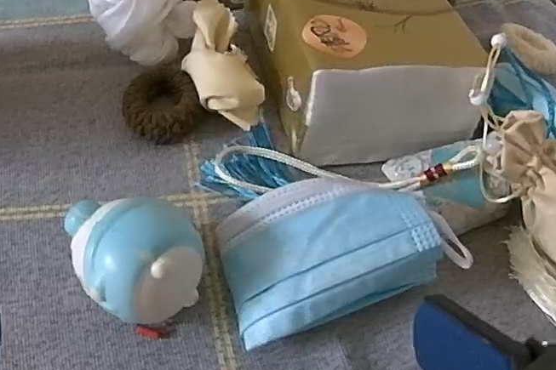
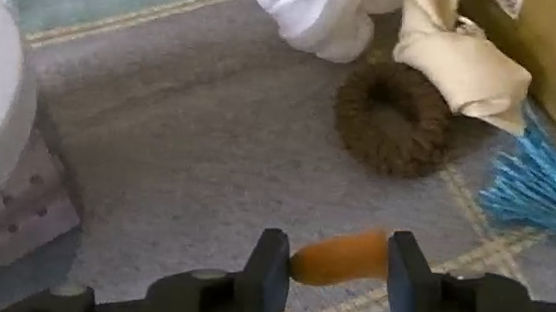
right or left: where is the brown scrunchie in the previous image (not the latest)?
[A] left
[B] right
[A] left

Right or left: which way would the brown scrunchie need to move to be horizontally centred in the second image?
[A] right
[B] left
[B] left

